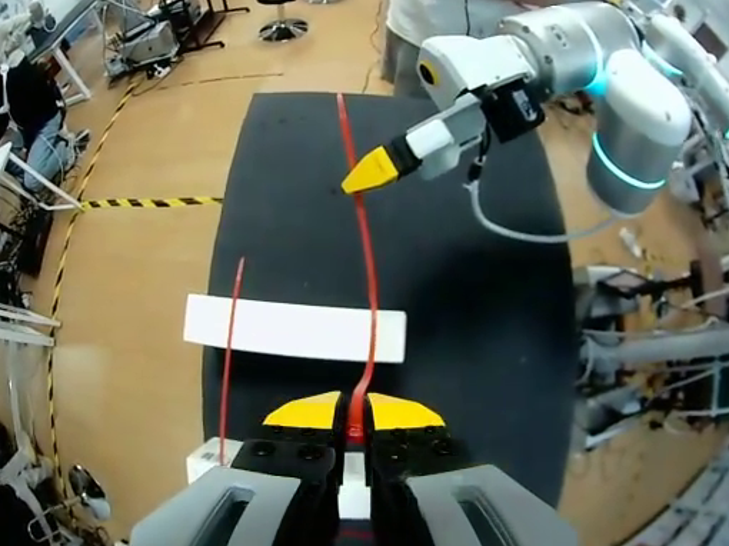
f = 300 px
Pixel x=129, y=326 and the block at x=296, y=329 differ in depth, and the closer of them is the block at x=296, y=329.
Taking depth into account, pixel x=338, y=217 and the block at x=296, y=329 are 8.9 inches apart.
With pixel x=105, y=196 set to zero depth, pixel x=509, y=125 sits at -40.5 inches.
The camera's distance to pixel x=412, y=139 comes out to 8.2 inches.
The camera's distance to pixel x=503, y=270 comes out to 20.0 inches.
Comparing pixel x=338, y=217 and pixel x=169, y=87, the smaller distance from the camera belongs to pixel x=338, y=217.
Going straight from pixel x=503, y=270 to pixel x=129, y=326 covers 59.9 inches.
